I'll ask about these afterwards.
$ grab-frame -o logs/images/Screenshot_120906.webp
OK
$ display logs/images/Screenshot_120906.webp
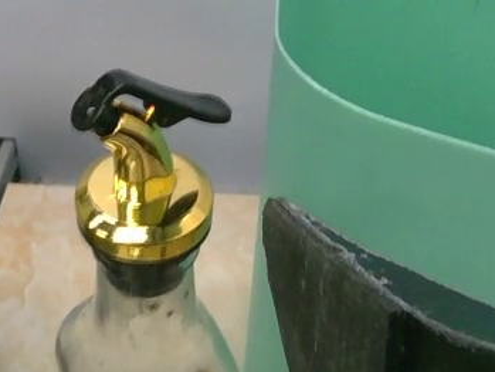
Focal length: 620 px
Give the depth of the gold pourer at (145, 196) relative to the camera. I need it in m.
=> about 0.147 m
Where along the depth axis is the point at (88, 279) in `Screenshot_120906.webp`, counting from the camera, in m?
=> about 0.448 m
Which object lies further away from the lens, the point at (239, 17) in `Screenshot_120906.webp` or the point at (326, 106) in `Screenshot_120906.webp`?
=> the point at (239, 17) in `Screenshot_120906.webp`
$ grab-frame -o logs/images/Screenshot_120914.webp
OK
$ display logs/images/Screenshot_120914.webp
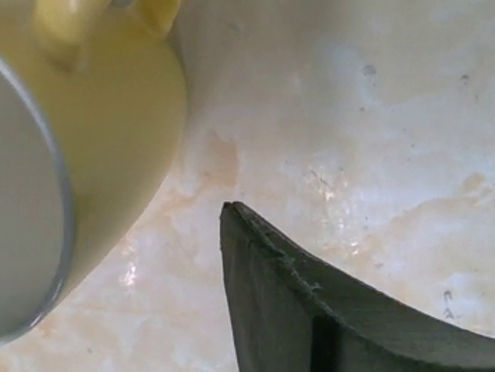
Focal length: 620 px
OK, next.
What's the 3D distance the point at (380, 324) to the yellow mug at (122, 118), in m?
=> about 0.080 m
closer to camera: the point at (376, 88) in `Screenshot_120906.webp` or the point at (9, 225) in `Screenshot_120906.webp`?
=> the point at (376, 88) in `Screenshot_120906.webp`
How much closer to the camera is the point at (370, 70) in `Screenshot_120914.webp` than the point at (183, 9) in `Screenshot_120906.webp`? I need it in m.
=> 0.276 m
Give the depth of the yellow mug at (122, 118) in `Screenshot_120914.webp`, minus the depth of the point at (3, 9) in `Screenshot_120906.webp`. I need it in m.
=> -0.314 m
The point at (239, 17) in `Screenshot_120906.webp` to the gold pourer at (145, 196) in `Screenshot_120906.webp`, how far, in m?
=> about 0.359 m
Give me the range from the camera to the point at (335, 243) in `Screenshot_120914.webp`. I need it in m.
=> about 0.216 m
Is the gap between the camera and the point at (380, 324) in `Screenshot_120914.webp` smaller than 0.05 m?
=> no
